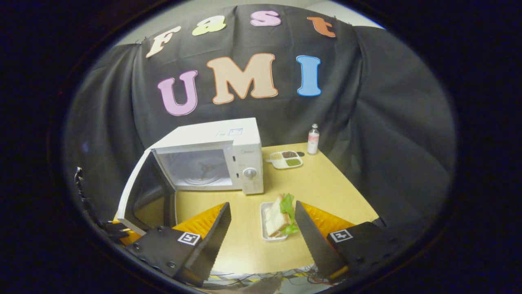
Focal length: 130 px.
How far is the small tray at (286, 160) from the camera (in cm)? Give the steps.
Actual span ≈ 17.2 cm
Edge pixels: (268, 162), (300, 158)
Span in pixels = sqrt((300 - 268)^2 + (162 - 158)^2) = 32 px
Depth = focal length * actual span / span in pixels = 130 * 17.2 / 32 = 69.9 cm
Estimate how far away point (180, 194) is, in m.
0.483
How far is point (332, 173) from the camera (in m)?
0.541
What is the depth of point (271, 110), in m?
0.700
